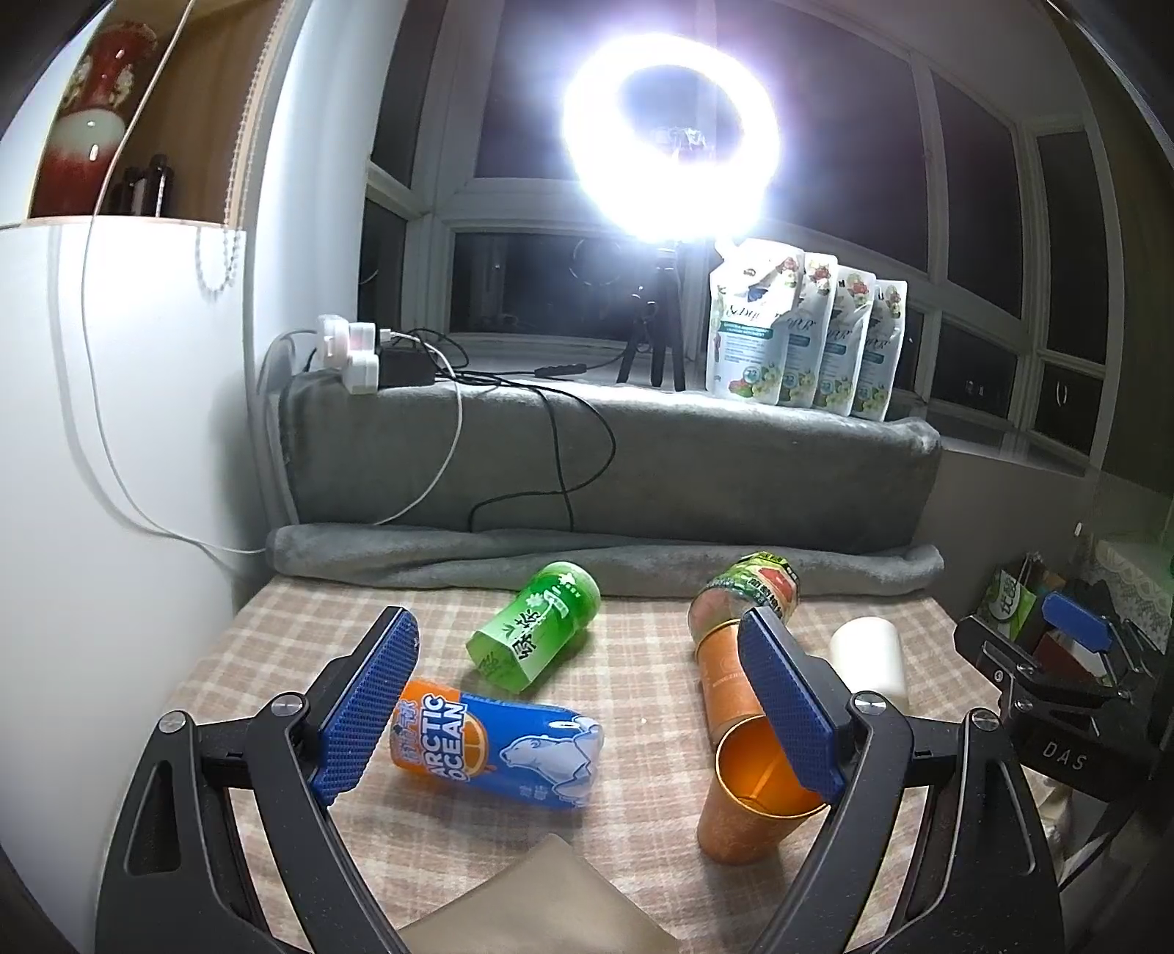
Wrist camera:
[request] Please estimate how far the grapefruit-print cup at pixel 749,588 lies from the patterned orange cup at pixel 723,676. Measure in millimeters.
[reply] 81 millimeters.
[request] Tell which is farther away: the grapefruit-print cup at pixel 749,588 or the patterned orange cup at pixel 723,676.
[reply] The grapefruit-print cup.
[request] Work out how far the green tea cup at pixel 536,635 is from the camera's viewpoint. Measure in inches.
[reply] 13.0 inches.
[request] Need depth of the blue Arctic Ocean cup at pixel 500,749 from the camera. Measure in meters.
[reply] 0.222 meters.
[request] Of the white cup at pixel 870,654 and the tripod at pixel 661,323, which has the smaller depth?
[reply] The white cup.
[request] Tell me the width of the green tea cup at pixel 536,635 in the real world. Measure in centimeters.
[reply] 5.7 centimeters.
